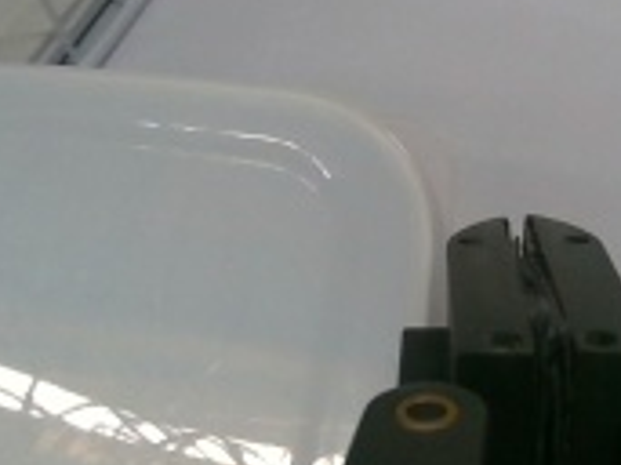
Estimate how far the spot at (441, 187) lies from the spot at (143, 361) in the physical scene. Roughly is fine. Answer in a sentence.
=> I get 3 inches.
What depth does the camera see the spot at (419, 89) at? Roughly is fine. Tell me briefly.
=> Roughly 8 inches.
Determine whether the bowl located at (45, 350) is positioned at a distance of less than 10 inches from the camera.
=> Yes
i need the depth for the spot at (143, 361)
Roughly is fine. Answer in a sentence.
=> I'd say 7 inches.
